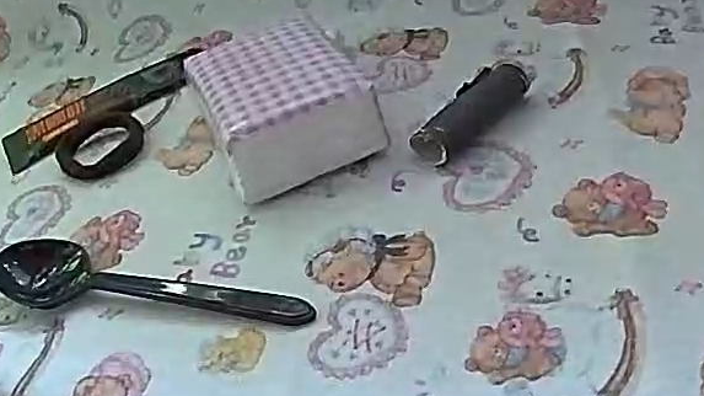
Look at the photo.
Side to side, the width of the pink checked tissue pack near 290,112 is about 5.0 centimetres.
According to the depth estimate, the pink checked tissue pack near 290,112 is 22.5 centimetres from the camera.
